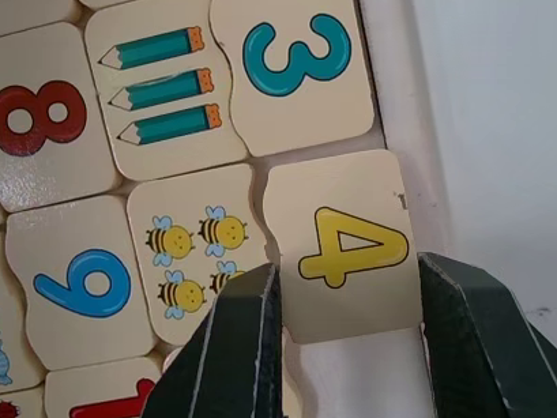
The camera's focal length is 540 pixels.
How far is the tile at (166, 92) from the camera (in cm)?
11.0
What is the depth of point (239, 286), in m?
0.091
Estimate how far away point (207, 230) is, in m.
0.114
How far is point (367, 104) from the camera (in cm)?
10.8
